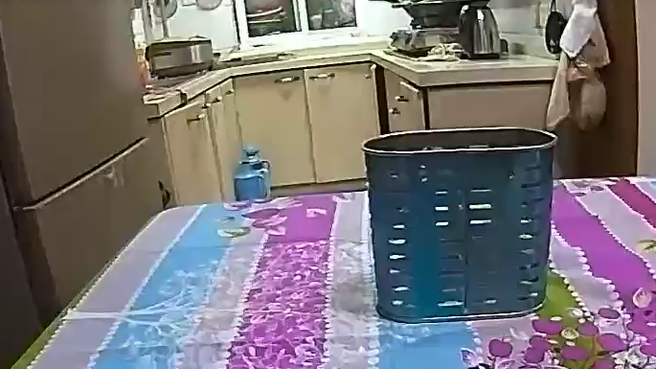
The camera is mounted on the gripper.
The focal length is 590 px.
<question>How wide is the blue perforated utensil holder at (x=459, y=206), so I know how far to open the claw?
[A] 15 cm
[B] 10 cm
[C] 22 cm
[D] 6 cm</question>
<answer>[A]</answer>
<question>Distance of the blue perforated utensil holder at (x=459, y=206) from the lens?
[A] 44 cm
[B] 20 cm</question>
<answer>[A]</answer>
